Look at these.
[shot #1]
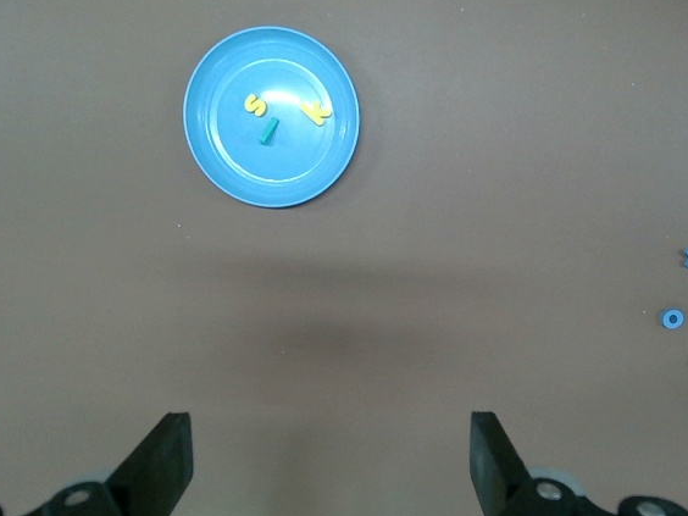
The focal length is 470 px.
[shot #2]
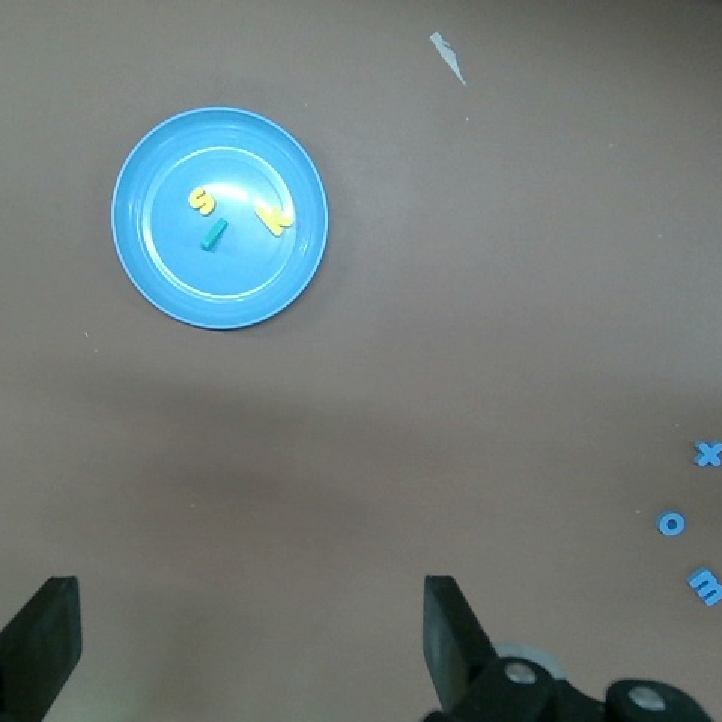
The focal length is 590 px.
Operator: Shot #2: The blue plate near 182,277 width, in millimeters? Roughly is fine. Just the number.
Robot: 198
